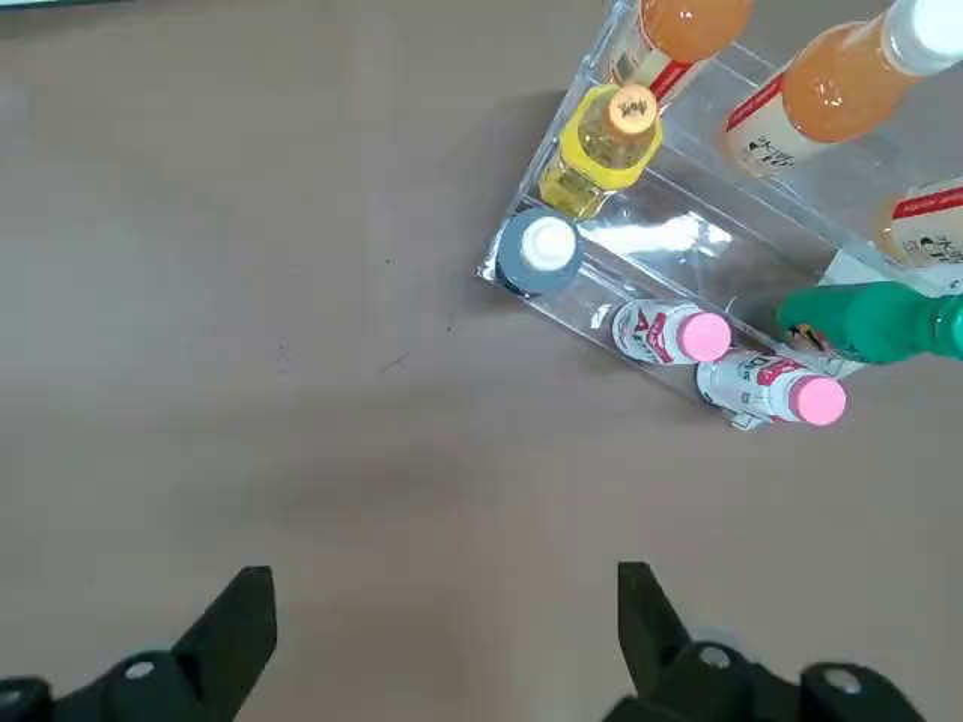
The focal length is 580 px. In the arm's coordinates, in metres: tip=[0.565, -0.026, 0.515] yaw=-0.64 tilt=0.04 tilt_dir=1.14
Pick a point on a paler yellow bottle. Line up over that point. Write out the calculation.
Paler yellow bottle: pixel (610, 139)
Spot straight below the gripper: (481, 377)
Gap right in the image ≈ 0.084 m
Gap up in the image ≈ 0.174 m
Image right, in the arm's axes = (cos(yaw), sin(yaw)) = (cos(-0.64), sin(-0.64)) = (0.802, -0.597)
Image up, in the arm's axes = (-sin(yaw), cos(yaw)) = (0.597, 0.802)
Move = gap right × image right + gap up × image up = 0.084 × (0.802, -0.597) + 0.174 × (0.597, 0.802) = (0.171, 0.089) m
Target = tip + move = (0.565, -0.026) + (0.171, 0.089) = (0.736, 0.063) m
Length of the move = √(0.171² + 0.089²) = 0.193 m
Lined up before the move (within 0.02 m)? 0.193 ≥ 0.02, so no
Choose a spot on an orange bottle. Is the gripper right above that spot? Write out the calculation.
Orange bottle: pixel (847, 81)
Spot straight below the gripper: (481, 377)
Gap right in the image ≈ 0.202 m
Gap up in the image ≈ 0.190 m
Image right, in the arm's axes = (cos(yaw), sin(yaw)) = (cos(-0.64), sin(-0.64)) = (0.802, -0.597)
Image up, in the arm's axes = (-sin(yaw), cos(yaw)) = (0.597, 0.802)
Move = gap right × image right + gap up × image up = 0.202 × (0.802, -0.597) + 0.190 × (0.597, 0.802) = (0.275, 0.032) m
Target = tip + move = (0.565, -0.026) + (0.275, 0.032) = (0.840, 0.006) m
Length of the move = √(0.275² + 0.032²) = 0.277 m
Lined up (within 0.02 m)? 0.277 ≥ 0.02, so no
